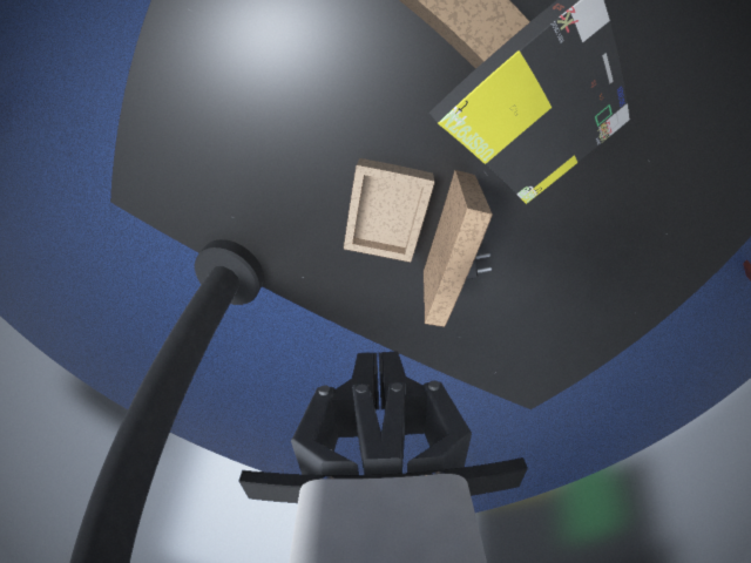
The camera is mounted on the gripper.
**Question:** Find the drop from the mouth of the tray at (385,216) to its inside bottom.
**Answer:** 1.2 centimetres

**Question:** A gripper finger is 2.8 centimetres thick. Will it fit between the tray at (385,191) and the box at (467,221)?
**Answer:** no

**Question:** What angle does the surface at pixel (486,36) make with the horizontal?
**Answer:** 0°

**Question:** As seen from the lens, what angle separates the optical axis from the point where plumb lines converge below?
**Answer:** 40°

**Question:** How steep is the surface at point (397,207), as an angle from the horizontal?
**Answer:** 0°

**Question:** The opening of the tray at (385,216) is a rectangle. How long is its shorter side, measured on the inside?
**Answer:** 5.4 centimetres

